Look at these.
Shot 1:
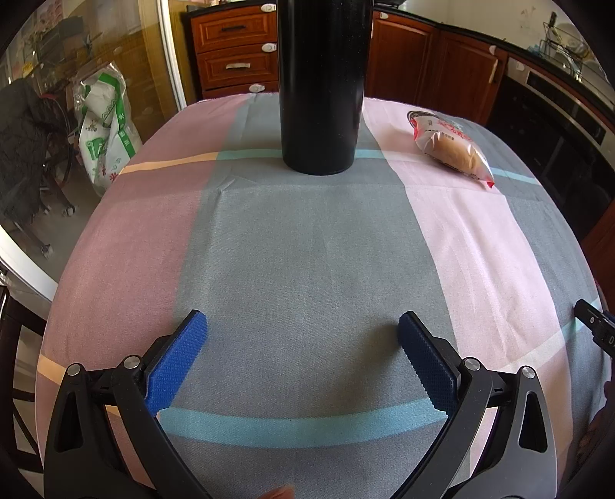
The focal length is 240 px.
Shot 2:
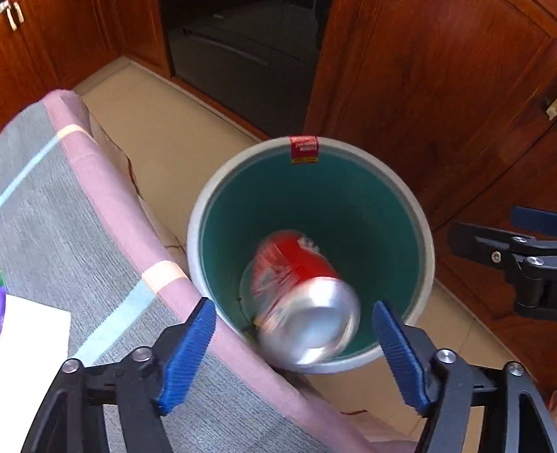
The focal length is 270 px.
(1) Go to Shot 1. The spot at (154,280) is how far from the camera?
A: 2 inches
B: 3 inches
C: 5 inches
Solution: C
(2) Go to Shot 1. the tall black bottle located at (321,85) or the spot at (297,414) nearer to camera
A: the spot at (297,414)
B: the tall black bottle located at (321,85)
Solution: A
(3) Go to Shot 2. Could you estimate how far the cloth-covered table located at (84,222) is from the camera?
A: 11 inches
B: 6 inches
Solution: B
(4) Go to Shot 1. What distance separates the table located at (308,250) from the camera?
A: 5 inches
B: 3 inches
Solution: A
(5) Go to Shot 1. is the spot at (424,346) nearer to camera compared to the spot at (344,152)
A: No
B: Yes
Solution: B
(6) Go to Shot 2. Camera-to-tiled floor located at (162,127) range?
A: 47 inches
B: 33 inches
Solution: B
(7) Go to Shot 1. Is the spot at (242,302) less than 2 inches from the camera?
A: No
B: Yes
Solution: A
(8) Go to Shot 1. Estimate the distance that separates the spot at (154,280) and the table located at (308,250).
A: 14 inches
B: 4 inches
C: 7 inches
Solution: B
